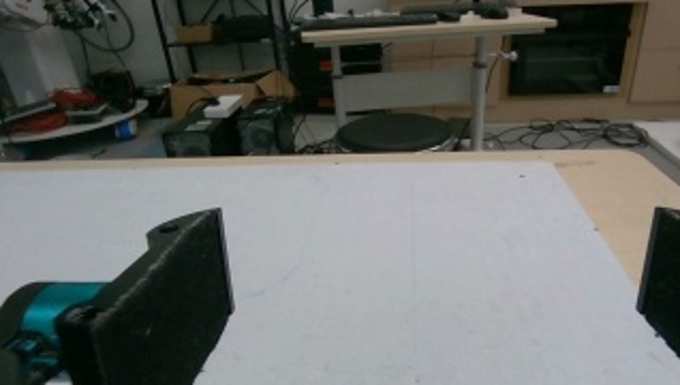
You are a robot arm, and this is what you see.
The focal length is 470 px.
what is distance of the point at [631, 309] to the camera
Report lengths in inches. 8.9 inches, roughly.
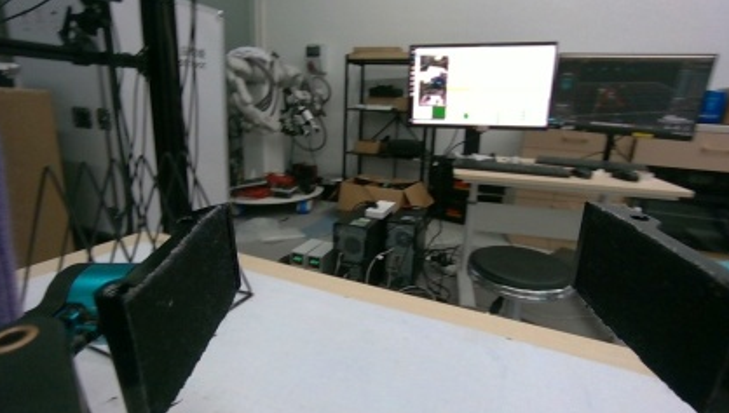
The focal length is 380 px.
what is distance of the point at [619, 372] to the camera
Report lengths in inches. 14.7 inches, roughly.
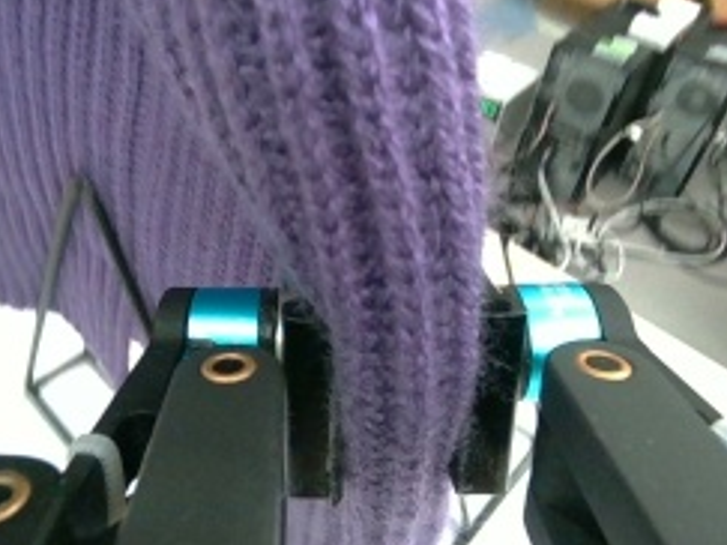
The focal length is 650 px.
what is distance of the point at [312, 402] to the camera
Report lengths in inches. 3.6 inches, roughly.
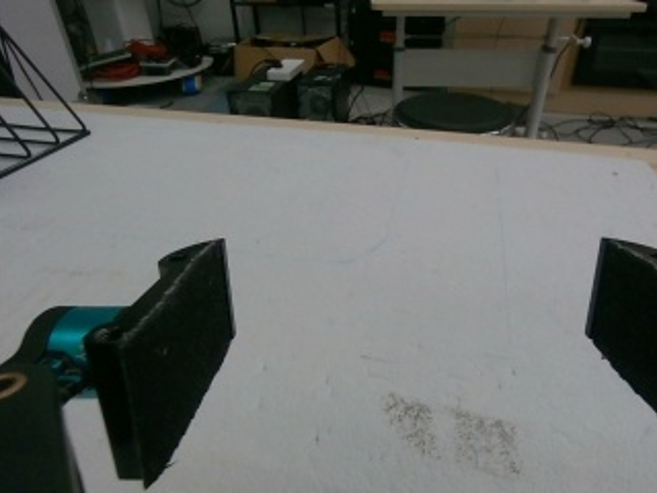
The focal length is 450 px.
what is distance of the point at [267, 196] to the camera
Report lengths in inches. 13.0 inches, roughly.
